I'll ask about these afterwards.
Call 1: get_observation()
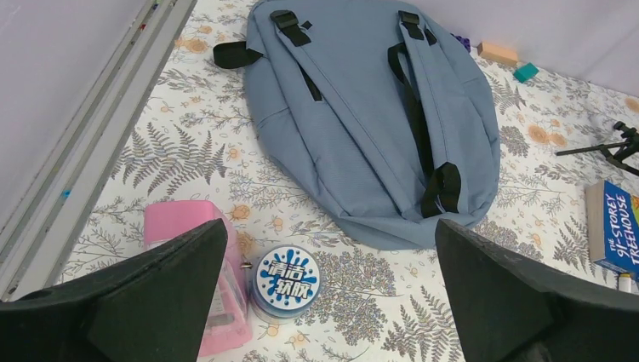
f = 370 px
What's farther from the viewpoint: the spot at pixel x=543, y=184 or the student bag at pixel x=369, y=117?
The spot at pixel x=543, y=184.

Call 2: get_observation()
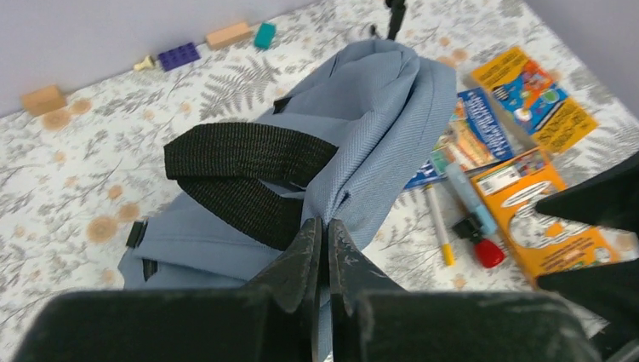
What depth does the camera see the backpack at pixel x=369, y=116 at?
Roughly 15.3 cm.

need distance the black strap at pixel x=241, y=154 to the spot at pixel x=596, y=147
Roughly 67.0 cm.

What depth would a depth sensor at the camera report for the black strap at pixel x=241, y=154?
Roughly 15.9 cm.

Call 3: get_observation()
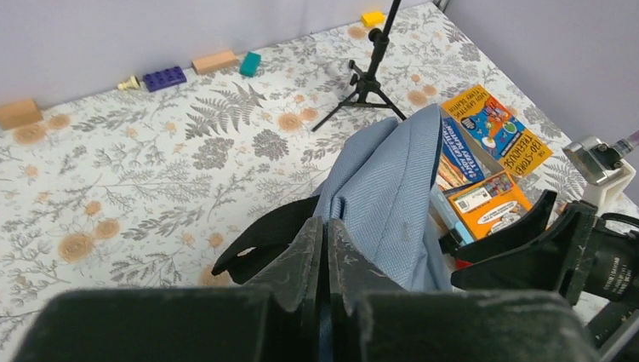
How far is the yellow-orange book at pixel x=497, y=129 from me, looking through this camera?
Roughly 67.4 cm.

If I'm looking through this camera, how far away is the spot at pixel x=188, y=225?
Roughly 51.8 cm.

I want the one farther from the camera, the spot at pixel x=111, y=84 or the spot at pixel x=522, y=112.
The spot at pixel x=522, y=112.

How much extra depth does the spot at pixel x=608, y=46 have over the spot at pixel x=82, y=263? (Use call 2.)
Roughly 14.1 cm.

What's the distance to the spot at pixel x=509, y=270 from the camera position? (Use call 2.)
Roughly 51.6 cm.

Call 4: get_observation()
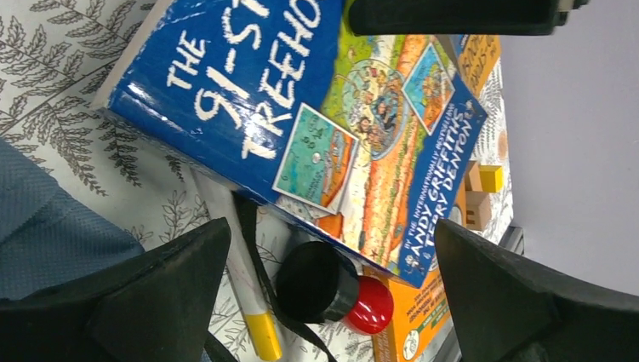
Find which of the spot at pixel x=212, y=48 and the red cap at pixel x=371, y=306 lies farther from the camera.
The red cap at pixel x=371, y=306.

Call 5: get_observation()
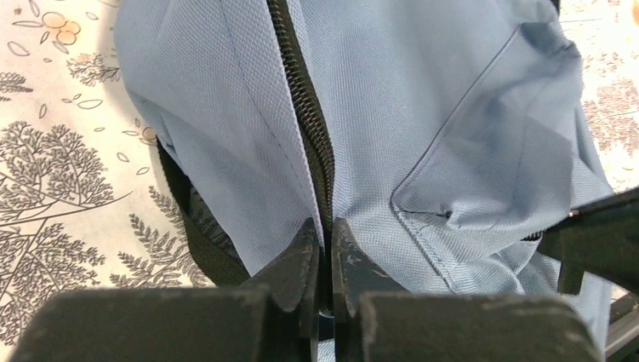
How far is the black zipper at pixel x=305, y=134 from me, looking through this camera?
Roughly 12.0 cm.

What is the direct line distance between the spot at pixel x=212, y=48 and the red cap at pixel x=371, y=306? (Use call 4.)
Roughly 16.6 cm.

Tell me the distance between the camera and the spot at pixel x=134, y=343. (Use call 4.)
Roughly 8.2 cm.

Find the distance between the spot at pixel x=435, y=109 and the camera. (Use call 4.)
Roughly 21.3 cm.

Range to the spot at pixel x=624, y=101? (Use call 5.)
Roughly 44.7 cm.

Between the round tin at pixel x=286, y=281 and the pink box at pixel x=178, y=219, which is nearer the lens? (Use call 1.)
The pink box.

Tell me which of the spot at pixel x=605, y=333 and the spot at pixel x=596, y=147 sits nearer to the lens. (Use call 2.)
The spot at pixel x=605, y=333.

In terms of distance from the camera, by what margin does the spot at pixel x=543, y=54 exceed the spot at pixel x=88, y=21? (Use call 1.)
Roughly 21.1 cm.

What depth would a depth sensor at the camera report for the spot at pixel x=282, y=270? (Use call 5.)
Roughly 9.0 cm.

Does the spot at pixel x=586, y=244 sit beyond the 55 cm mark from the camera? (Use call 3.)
No.

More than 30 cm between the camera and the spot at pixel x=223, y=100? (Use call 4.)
No.

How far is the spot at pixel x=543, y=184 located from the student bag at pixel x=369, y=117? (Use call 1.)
Roughly 30.9 cm.

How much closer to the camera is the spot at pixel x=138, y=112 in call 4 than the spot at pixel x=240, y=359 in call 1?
24.8 cm.

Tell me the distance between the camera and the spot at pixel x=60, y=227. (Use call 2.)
Roughly 51.4 cm.

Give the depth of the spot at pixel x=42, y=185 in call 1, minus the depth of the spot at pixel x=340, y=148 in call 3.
-20.6 cm.

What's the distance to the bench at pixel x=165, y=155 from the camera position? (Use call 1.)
Roughly 44.6 cm.

